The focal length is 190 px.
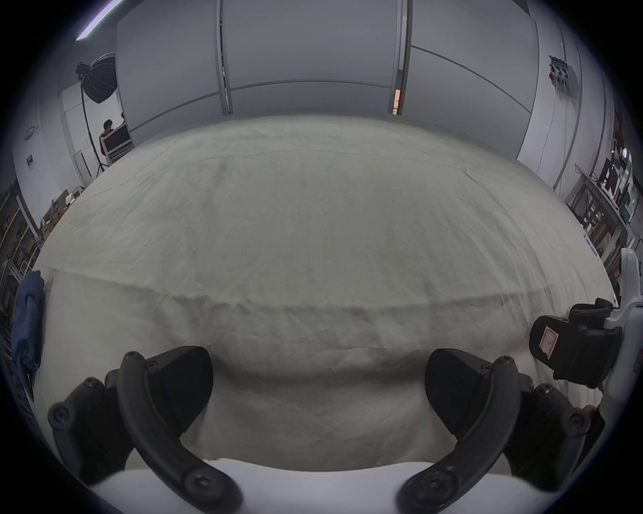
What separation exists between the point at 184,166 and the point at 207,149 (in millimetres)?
62

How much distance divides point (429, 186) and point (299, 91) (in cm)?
107.3

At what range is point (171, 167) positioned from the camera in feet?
0.665

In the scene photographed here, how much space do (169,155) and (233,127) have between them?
162 millimetres

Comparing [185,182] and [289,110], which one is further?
[289,110]

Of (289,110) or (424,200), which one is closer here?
(424,200)

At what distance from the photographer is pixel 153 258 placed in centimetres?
10.9

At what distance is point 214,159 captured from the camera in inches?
7.96

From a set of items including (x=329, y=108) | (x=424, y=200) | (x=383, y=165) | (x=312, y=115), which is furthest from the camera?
(x=329, y=108)

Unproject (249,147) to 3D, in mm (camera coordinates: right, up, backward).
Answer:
(-100, 154, -224)

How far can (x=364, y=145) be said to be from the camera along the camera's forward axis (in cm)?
23.3

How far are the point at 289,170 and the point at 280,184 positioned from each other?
26mm

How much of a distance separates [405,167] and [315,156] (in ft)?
0.344

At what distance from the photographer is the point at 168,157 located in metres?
0.238

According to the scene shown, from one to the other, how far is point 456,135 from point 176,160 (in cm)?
82.0

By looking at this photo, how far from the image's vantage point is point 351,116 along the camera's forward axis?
0.406 m

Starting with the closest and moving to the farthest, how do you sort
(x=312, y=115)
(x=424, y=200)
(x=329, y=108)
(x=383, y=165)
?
(x=424, y=200), (x=383, y=165), (x=312, y=115), (x=329, y=108)

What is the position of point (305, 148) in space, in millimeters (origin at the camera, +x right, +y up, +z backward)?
(-20, 139, -215)

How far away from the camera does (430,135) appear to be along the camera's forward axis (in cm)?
34.8

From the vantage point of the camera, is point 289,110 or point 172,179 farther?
point 289,110

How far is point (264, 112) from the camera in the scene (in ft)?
1.544

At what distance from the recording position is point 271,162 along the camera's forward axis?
0.187 m

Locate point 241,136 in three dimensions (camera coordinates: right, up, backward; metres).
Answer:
(-0.141, 0.214, -0.271)
